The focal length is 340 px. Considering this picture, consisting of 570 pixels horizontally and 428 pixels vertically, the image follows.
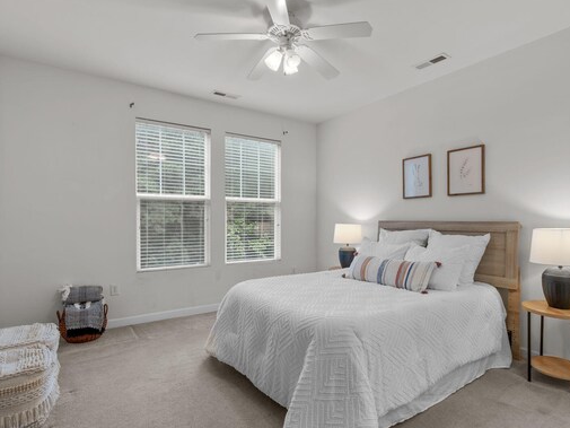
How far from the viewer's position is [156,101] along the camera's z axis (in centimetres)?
405

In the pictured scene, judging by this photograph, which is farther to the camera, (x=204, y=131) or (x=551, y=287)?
(x=204, y=131)

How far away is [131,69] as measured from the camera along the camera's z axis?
351 centimetres

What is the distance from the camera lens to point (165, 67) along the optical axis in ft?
11.2

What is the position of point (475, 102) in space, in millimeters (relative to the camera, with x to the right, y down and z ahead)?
(1831, -1070, 3169)

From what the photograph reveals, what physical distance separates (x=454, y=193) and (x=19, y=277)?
427 centimetres

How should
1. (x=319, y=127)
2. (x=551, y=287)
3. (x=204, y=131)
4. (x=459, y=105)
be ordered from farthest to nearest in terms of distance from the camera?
(x=319, y=127)
(x=204, y=131)
(x=459, y=105)
(x=551, y=287)

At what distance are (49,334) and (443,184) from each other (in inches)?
146

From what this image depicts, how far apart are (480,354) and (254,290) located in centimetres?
173

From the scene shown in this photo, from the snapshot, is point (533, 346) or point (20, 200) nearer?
point (533, 346)

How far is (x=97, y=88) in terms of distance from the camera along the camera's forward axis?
12.3 ft

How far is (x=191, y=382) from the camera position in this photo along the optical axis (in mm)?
2509

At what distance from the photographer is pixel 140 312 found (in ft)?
13.0

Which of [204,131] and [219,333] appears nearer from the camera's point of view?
[219,333]

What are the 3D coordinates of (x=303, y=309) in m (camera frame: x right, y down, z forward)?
(0.12, 0.59, 2.09)

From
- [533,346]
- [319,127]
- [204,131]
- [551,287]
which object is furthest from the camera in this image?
[319,127]

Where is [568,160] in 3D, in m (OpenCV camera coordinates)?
(2.22, -0.42, 2.54)

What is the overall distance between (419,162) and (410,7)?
1721mm

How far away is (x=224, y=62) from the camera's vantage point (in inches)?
128

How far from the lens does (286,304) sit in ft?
7.34

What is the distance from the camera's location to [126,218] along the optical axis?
12.8 feet

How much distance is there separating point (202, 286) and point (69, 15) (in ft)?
9.75

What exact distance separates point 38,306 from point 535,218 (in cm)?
460
